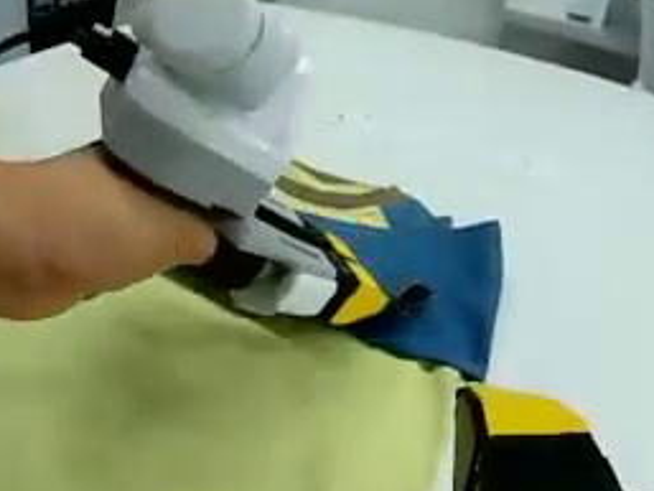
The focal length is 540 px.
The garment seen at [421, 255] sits 40.2 cm from the camera.
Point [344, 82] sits 73.0 cm from the camera.
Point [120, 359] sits 28.5 cm from the camera.
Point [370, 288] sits 27.0 cm from the camera.
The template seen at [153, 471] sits 23.4 cm from the camera.
